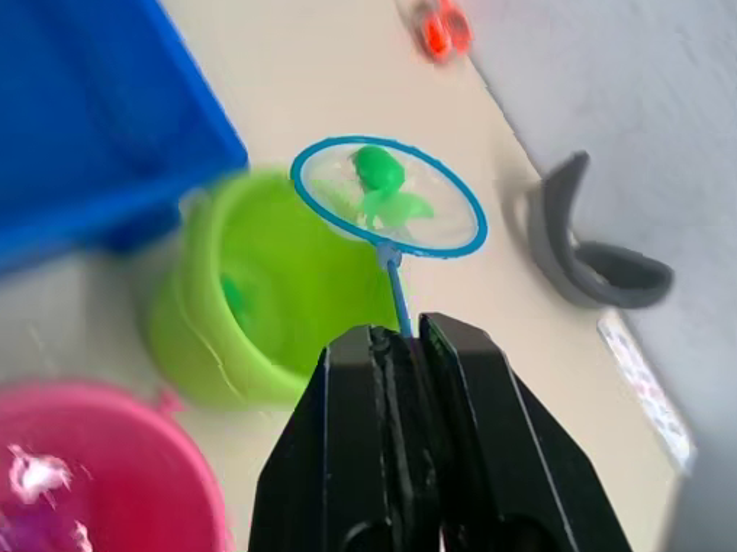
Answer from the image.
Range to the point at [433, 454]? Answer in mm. 66 millimetres.
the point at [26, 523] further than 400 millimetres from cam Nope.
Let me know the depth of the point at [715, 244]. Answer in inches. 23.1 inches.
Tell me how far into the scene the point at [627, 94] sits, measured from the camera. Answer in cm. 57.3 centimetres.
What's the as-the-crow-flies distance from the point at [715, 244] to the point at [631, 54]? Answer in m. 0.214 metres.
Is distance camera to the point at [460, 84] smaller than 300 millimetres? Nope.
